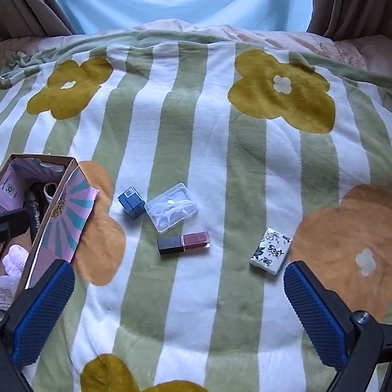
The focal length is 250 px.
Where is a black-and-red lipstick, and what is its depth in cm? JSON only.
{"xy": [184, 241], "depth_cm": 39.0}
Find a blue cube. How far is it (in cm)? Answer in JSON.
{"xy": [131, 203], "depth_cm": 41.9}
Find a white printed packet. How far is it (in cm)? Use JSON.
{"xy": [270, 252], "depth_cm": 35.7}
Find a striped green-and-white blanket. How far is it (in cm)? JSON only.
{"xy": [217, 141], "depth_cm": 45.8}
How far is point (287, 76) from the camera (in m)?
0.492
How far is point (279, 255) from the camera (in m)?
0.354
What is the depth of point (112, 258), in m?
0.399
